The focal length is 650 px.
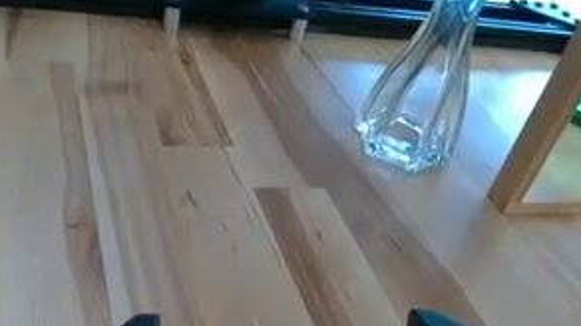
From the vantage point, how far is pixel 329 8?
572mm

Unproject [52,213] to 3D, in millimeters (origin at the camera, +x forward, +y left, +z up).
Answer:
(301, 115, -24)

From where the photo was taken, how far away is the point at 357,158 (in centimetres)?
41.6

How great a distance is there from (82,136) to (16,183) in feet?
0.192

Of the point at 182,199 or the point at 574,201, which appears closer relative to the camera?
the point at 182,199

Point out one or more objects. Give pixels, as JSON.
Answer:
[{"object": "vase", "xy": [422, 80]}]

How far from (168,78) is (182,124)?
5.9 cm

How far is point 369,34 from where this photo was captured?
0.598 metres

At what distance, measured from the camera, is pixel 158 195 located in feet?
1.089

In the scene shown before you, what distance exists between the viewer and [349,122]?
0.454 meters

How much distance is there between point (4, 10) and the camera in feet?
1.549

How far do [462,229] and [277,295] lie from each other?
0.444ft

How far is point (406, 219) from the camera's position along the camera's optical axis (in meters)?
0.372

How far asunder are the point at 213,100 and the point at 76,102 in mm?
91

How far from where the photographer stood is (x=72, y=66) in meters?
0.426

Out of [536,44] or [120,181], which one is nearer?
[120,181]

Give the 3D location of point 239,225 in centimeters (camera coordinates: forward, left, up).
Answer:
(33.0, 2.7, -3.2)

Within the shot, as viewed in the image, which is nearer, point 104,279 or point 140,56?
point 104,279
